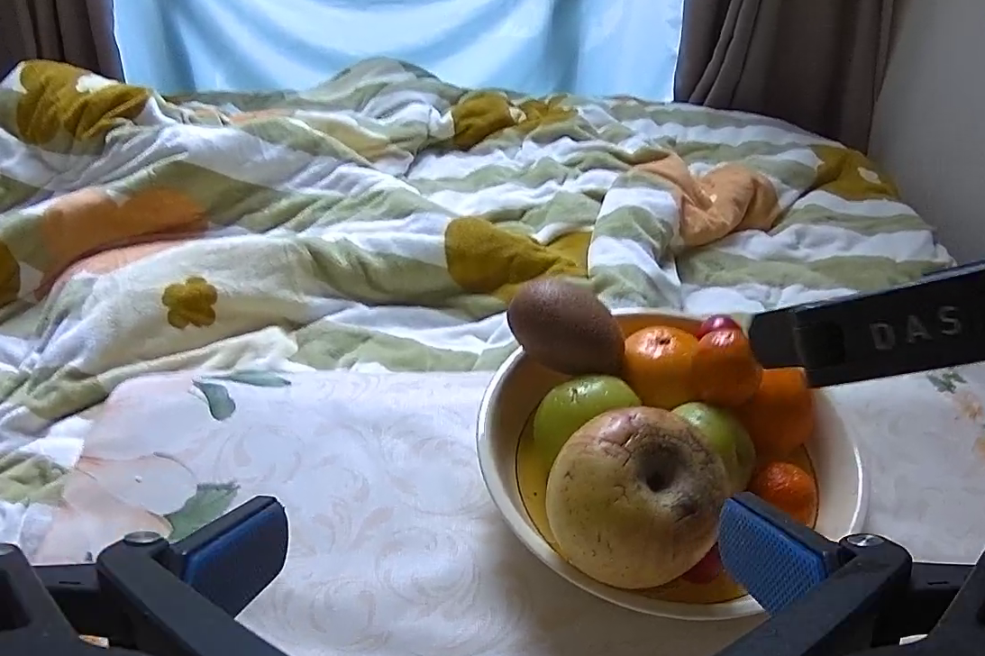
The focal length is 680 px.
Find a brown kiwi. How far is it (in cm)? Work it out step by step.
Location: (560, 323)
Endpoints: (509, 326), (619, 326)
Span in the image = 619 − 509 = 110 px
Actual span ≈ 5.5 cm
Distance = focal length × actual span ÷ span in the image = 680 × 5.5 ÷ 110 = 34.0 cm
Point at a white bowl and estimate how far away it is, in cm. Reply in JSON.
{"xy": [520, 384], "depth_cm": 35.3}
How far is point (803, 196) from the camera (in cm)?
97.7
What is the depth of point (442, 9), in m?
1.350
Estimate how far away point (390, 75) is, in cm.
121.6
